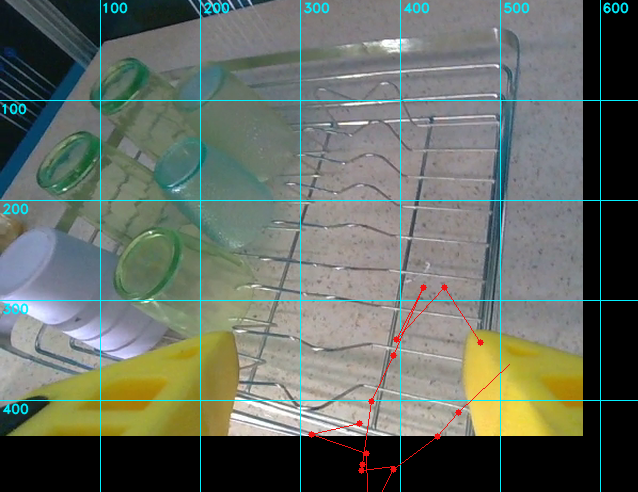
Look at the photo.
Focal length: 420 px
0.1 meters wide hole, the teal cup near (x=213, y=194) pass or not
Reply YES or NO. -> YES
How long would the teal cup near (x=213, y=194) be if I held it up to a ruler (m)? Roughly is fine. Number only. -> 0.11
